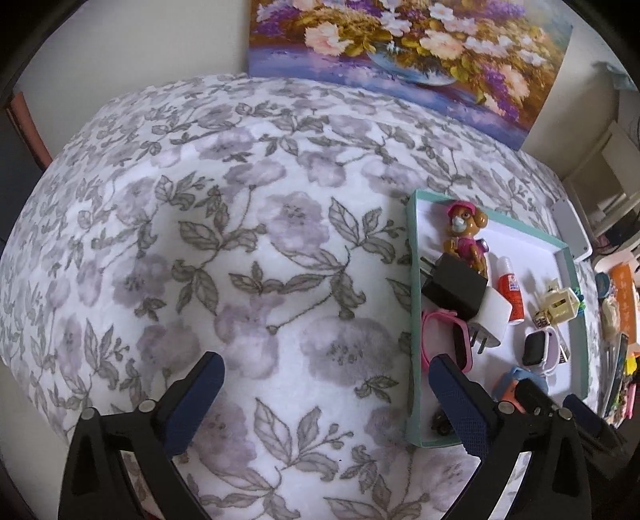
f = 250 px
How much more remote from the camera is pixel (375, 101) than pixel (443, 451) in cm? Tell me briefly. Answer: That's about 17.7cm.
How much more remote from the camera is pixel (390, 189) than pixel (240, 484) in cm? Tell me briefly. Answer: That's about 11.8cm.
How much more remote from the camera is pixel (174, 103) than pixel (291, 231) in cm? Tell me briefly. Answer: That's about 8.8cm.
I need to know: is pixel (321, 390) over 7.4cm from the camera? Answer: yes
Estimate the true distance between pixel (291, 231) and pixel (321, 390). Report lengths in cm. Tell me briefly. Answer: Best guess: 14.2cm.
